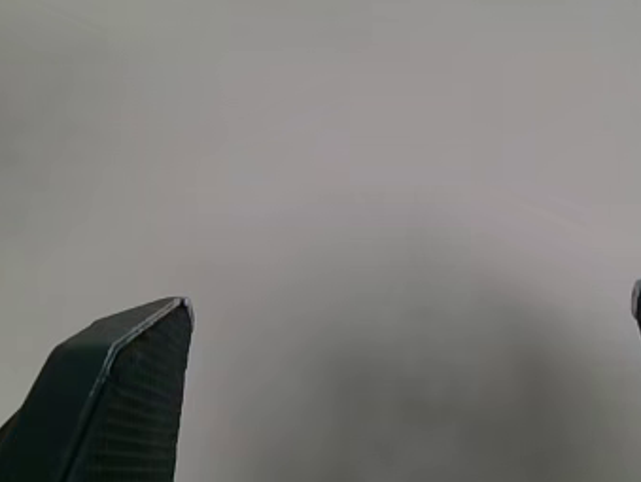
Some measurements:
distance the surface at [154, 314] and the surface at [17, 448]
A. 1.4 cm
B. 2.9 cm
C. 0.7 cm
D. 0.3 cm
B

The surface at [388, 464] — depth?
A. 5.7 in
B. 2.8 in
A

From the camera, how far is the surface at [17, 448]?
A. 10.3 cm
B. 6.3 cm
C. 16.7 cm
B

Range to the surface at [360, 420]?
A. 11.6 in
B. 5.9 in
B

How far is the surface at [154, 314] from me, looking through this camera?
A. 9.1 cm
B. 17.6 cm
A

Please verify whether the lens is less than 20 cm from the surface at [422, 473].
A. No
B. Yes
B

